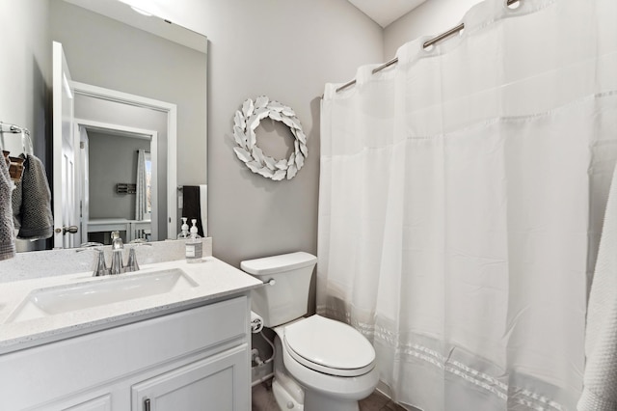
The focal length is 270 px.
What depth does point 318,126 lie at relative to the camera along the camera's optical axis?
1.92 meters

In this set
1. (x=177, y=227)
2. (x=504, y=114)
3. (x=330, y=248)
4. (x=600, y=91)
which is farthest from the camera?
(x=330, y=248)

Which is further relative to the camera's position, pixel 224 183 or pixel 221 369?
pixel 224 183

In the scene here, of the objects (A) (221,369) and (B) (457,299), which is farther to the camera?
(B) (457,299)

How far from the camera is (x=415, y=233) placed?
1327 millimetres

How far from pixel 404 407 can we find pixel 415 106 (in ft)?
5.31

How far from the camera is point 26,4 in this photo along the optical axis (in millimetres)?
1033

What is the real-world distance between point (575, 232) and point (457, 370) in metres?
0.74

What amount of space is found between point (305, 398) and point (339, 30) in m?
2.39

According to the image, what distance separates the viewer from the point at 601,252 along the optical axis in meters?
0.63

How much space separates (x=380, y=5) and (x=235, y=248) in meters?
2.13

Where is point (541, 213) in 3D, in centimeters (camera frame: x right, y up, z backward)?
(86, -3, -99)

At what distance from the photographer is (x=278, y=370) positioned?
5.28ft

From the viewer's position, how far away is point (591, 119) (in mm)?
867

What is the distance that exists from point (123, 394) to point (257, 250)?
0.92m

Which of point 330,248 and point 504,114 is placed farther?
point 330,248

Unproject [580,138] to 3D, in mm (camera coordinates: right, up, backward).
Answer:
(898, 221, -887)

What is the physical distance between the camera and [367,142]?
1.55 meters

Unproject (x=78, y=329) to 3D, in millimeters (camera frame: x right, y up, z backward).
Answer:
(-613, -330, -717)

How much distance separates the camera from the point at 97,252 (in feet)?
3.67

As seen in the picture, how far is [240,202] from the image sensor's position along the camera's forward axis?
1578 millimetres

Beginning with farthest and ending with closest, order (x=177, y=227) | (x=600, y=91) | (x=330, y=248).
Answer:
(x=330, y=248)
(x=177, y=227)
(x=600, y=91)

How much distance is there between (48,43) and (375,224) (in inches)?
66.0
